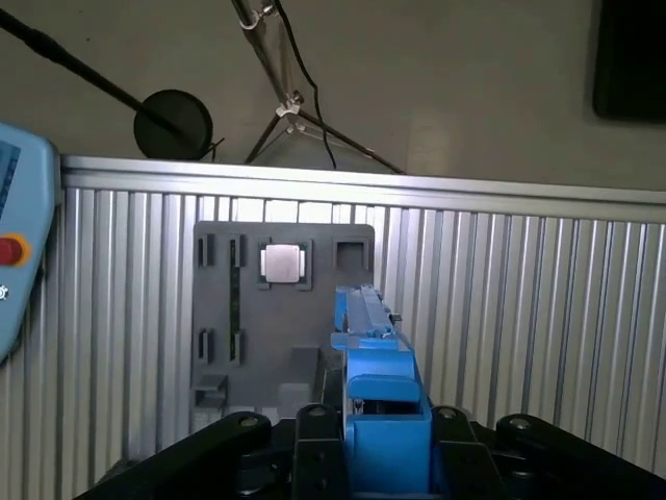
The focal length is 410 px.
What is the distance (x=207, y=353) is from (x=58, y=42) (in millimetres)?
1305

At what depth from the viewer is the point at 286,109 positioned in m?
0.915

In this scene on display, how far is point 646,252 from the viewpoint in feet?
1.581

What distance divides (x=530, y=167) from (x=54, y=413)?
1317mm

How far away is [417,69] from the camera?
1.258m

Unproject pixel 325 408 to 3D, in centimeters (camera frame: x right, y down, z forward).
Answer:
(-0.2, 4.3, 11.5)

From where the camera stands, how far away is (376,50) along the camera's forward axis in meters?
1.252

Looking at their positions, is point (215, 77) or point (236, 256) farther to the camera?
point (215, 77)

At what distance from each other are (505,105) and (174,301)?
3.902 feet

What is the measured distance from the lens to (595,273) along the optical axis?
1.582ft

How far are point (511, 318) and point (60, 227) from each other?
1.754 feet

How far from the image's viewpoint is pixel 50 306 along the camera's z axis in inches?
18.61

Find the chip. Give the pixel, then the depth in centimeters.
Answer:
[283,264], 45.4 centimeters

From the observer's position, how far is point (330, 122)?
4.128ft

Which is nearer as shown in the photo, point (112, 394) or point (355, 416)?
point (355, 416)

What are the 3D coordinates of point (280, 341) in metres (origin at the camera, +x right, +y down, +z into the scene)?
(-0.060, 0.098, 0.474)

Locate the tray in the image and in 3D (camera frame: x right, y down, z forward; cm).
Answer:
[281,345], at (-5.8, 10.3, 47.4)

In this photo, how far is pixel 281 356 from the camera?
475 mm

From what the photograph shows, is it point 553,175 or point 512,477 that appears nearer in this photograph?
point 512,477
